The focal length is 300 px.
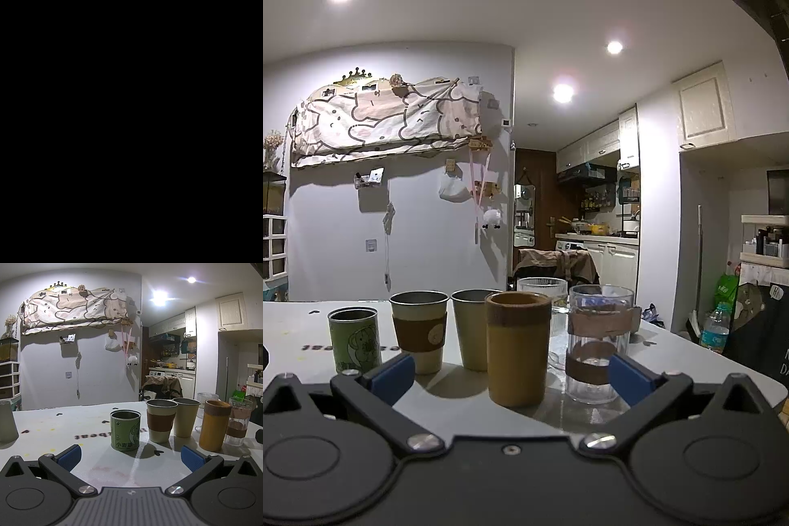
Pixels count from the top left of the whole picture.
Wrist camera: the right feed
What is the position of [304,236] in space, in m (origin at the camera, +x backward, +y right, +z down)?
(-1.136, -1.047, -0.143)

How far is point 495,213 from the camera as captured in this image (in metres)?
1.354

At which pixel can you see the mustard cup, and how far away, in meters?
[517, 348], 0.291 meters

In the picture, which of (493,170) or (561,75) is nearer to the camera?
(493,170)

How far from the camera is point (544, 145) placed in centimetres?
332.5

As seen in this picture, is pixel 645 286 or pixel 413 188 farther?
pixel 645 286

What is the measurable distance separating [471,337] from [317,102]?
1.466 meters

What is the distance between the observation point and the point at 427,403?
293 mm

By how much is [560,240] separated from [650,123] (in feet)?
6.034

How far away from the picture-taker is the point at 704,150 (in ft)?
4.600

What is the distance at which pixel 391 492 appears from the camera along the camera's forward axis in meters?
0.037

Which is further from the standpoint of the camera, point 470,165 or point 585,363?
point 470,165

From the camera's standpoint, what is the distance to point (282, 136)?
101.5 centimetres

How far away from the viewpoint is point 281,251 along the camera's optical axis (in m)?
1.047

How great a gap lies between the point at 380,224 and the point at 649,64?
1707 millimetres

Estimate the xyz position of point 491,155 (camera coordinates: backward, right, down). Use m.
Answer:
(-1.341, -0.157, -0.508)

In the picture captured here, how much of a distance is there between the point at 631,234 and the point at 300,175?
86.71 inches

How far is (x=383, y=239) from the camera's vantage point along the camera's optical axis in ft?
4.127
